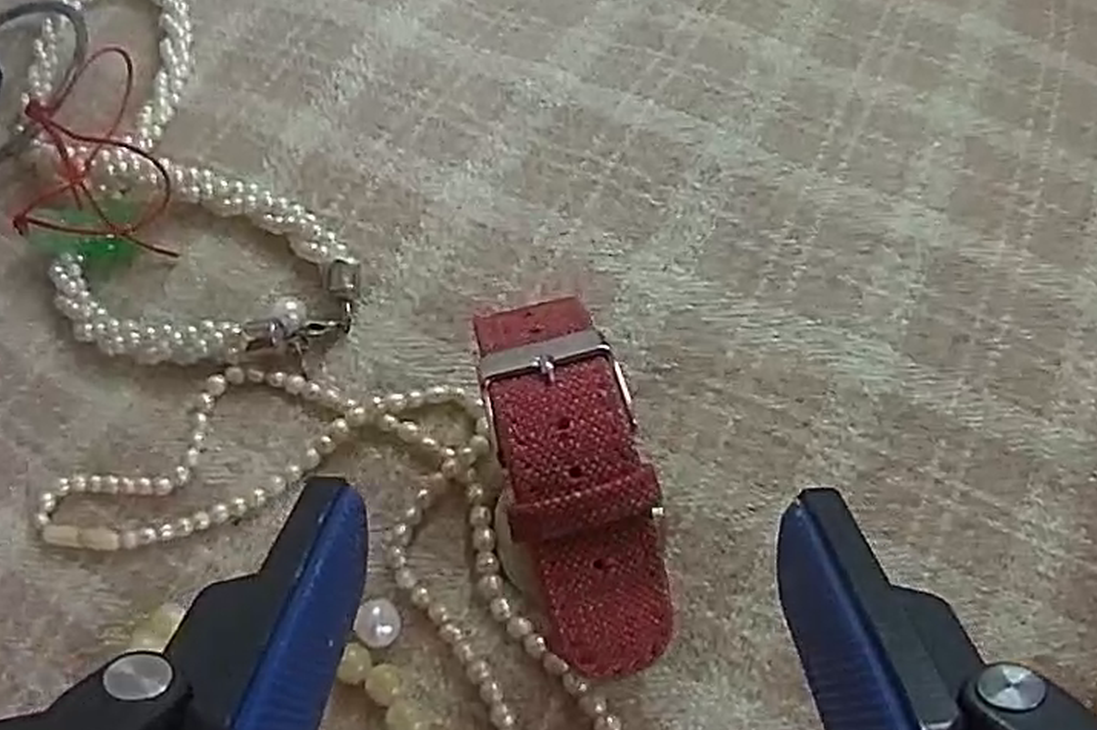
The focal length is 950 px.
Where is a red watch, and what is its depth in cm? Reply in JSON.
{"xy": [566, 431], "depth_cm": 12.8}
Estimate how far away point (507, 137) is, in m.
0.225
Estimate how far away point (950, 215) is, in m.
0.211
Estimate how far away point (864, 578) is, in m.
0.090
